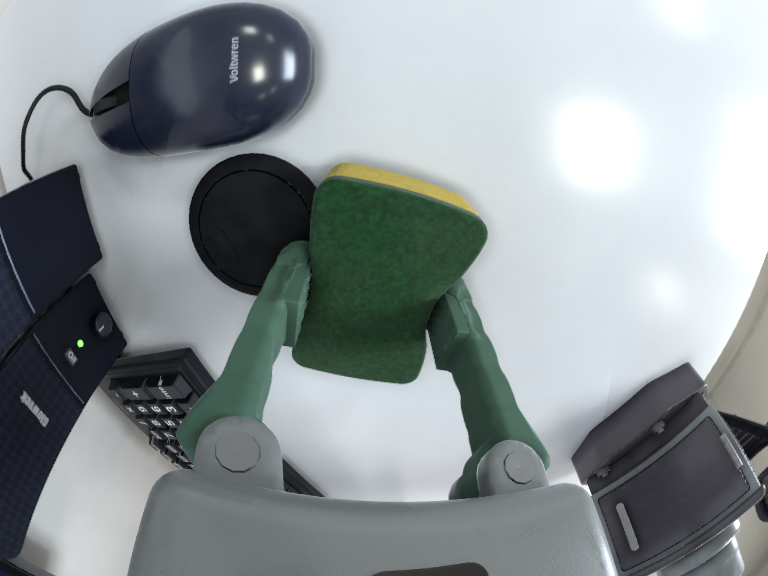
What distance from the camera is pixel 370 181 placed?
97mm

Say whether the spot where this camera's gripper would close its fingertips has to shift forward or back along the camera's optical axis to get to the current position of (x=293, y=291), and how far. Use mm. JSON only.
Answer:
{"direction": "back", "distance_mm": 37}

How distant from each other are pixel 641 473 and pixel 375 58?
452 mm

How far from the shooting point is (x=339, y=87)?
102mm

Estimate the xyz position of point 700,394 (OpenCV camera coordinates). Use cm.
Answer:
(37.4, 12.6, 19.0)

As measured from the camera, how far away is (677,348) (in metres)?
0.213

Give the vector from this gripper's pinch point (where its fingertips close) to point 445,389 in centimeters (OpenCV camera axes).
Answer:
(4.9, 7.4, 6.7)

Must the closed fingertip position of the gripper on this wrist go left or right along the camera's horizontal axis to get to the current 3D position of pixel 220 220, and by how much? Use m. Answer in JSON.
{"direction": "left", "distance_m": 0.074}

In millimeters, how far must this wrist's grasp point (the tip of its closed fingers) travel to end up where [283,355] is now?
85

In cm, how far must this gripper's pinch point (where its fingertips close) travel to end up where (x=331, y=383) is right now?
9.3

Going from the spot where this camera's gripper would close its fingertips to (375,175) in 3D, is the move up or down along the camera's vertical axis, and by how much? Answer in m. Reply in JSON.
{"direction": "up", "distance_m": 0.041}

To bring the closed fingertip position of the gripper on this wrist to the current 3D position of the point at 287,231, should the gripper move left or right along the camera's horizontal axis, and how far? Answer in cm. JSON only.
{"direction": "left", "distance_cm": 4.0}

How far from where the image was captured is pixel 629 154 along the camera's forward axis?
0.114 meters

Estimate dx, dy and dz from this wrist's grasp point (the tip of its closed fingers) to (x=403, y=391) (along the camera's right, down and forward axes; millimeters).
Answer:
(19, 74, 65)

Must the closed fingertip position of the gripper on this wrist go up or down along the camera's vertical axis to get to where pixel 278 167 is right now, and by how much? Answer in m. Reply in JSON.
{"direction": "up", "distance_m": 0.051}

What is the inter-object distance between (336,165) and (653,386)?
38.9 cm

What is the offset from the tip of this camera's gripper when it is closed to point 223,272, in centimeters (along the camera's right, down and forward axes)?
(-8.0, -0.7, 0.6)

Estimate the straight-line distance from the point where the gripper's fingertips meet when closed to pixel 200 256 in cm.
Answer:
9.3

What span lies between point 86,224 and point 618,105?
30.9cm

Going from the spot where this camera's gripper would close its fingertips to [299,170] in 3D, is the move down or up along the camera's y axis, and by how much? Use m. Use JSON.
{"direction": "up", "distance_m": 0.050}
